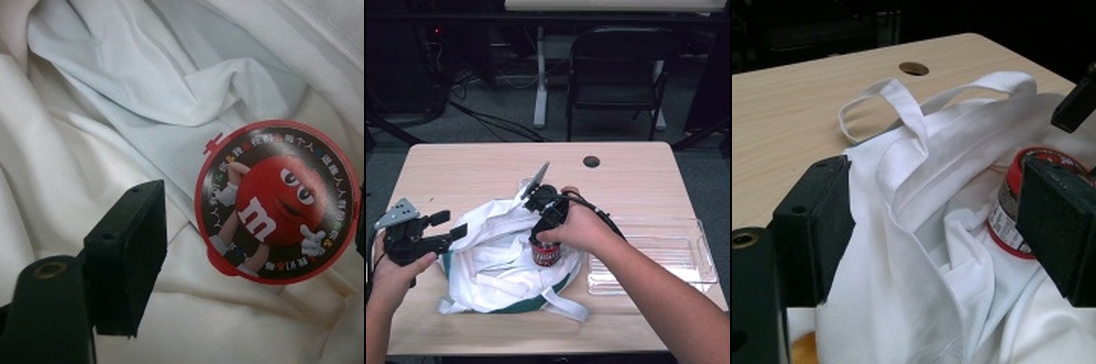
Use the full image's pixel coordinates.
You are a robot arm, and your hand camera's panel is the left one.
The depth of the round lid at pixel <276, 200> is 12.0 cm.
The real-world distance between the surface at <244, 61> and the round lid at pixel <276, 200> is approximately 9.3 cm.
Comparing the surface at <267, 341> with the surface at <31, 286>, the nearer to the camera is the surface at <31, 286>.
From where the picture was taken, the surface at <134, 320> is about 7.6 cm away.
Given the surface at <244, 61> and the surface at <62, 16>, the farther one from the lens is the surface at <62, 16>.
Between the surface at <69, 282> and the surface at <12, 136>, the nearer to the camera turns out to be the surface at <69, 282>.
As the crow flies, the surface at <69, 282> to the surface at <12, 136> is 15.4 cm.
